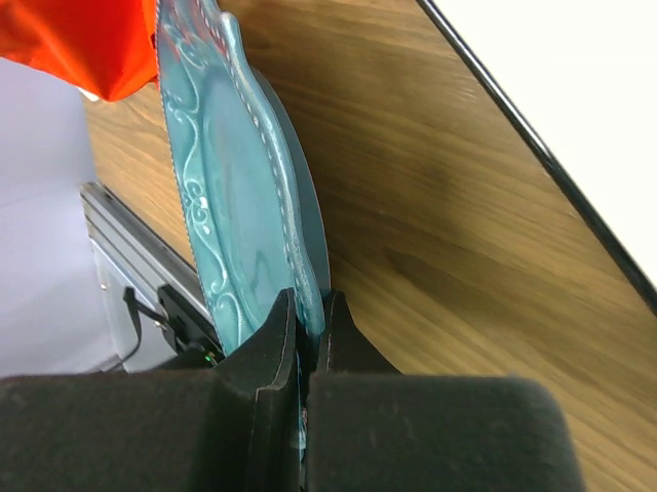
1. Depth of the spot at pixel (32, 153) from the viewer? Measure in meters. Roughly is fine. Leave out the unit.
0.41
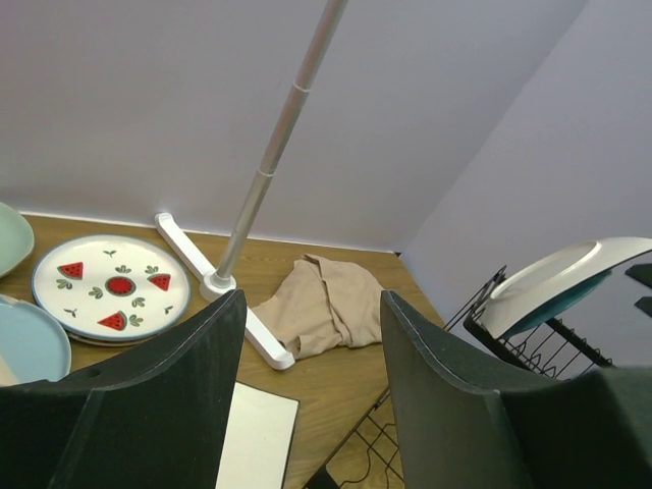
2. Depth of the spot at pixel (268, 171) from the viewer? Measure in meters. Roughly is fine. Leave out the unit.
0.54
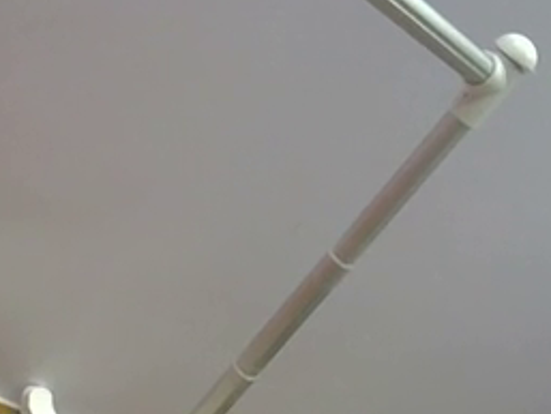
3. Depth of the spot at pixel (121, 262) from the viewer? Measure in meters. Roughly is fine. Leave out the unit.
0.82
